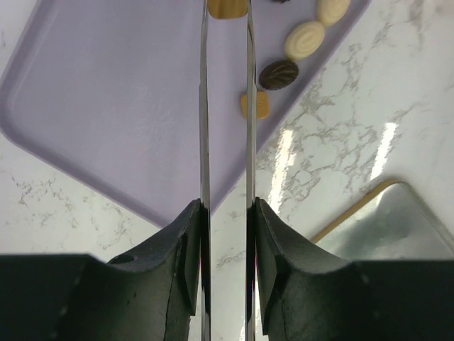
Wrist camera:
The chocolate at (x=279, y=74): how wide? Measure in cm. 2.3 centimetres
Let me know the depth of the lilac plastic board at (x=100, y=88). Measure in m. 0.251 metres
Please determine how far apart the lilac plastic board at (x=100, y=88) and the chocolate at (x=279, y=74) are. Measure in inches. 6.4 inches
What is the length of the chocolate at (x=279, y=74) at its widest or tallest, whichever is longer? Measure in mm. 36 millimetres
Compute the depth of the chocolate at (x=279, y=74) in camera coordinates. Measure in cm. 24.5 centimetres
